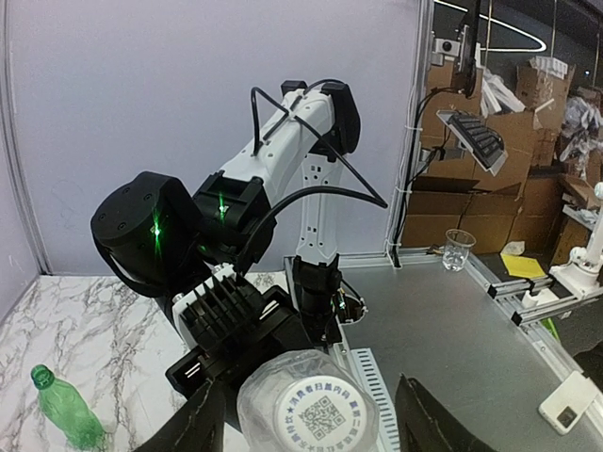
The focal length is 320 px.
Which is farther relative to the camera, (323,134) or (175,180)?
(323,134)

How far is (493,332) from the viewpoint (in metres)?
0.594

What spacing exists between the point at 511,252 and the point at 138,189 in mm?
2952

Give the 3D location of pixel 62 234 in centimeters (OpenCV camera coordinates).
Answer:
(-67.5, 0.5, 69.9)

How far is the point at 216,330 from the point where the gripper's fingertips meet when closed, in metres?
0.069

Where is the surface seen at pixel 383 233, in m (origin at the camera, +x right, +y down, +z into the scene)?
(0.207, 0.002, 0.843)

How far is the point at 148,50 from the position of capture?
1.789ft

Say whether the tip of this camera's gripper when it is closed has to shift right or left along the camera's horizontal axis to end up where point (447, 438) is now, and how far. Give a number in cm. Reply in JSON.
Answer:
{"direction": "right", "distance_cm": 3.1}

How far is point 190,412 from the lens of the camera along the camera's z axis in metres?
0.070

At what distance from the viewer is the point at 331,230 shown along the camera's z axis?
21.02 inches

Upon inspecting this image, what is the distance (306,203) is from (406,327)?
336 mm

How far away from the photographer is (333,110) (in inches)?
15.61

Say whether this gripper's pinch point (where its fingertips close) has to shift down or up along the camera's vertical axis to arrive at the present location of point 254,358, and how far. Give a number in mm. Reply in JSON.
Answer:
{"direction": "down", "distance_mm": 21}

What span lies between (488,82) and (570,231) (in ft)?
4.559

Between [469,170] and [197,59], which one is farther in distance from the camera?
[469,170]

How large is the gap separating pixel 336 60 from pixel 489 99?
75.06 inches

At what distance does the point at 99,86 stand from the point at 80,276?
0.528 m

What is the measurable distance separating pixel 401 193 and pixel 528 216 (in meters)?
2.263

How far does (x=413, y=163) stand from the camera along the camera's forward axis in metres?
0.744

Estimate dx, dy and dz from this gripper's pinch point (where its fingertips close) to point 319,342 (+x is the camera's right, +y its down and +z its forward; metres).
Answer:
(0.022, 0.150, 0.472)

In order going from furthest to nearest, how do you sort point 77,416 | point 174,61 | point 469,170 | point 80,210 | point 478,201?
point 478,201, point 469,170, point 80,210, point 174,61, point 77,416

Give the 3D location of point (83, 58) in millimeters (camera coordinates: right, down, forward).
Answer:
(-503, -389, 518)

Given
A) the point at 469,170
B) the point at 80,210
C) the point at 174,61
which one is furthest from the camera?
the point at 469,170

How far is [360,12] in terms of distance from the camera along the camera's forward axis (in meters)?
0.574

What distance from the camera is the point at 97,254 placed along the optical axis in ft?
2.439

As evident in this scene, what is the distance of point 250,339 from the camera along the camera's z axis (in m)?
0.177

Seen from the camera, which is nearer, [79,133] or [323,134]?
[323,134]
